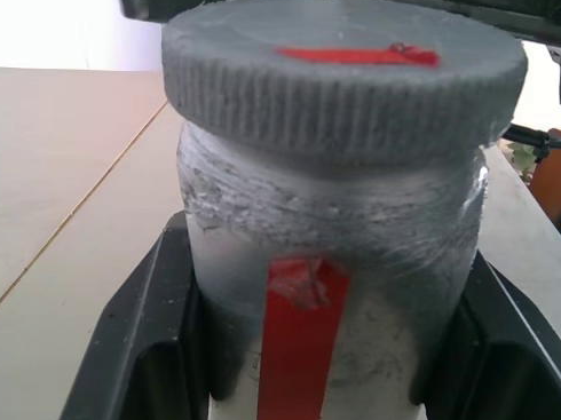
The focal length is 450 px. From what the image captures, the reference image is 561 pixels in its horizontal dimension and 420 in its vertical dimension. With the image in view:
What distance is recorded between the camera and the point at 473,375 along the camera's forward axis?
0.212 ft

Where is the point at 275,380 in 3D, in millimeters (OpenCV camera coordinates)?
(-1, 23, 63)

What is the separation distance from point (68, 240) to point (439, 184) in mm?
322

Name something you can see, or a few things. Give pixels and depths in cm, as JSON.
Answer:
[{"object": "upright jar", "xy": [333, 290], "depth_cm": 5.6}]

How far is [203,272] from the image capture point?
6.4 centimetres

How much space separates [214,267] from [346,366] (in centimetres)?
2.2

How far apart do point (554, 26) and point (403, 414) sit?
0.082 meters

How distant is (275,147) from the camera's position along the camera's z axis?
0.050m

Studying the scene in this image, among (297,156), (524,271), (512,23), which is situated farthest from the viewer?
(524,271)

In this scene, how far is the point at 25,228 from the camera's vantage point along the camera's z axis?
33.4 cm

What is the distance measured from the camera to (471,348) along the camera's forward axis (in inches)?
2.50

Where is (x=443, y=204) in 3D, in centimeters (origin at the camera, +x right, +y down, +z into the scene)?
(2.0, -0.1, 5.6)

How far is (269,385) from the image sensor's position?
0.064 metres

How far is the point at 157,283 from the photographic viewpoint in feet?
0.214

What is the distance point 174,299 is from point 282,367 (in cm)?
1.7

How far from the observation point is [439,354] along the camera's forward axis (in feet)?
0.229

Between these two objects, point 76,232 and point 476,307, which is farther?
point 76,232
